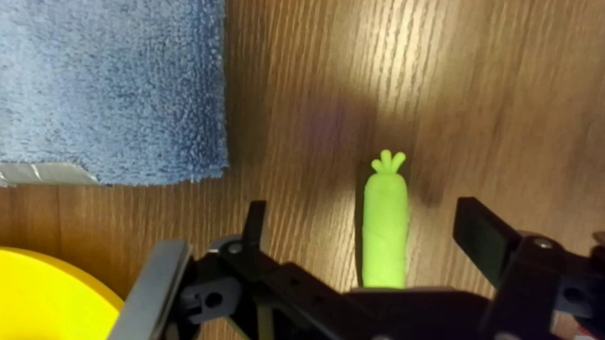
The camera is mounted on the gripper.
Determine the distance from the surface at (x=221, y=219) to the surface at (x=22, y=86). Round it. 4 inches
I want to know how far the surface at (x=338, y=193) is from the camera. Round it. 7 inches
Looking at this photo, is the surface at (x=221, y=36) or the surface at (x=435, y=327) farther from where the picture was taken? The surface at (x=221, y=36)
Report the depth value at the surface at (x=573, y=284). Round it. 4 inches
Tell me the distance from the viewpoint to the surface at (x=221, y=219). Round it. 7 inches
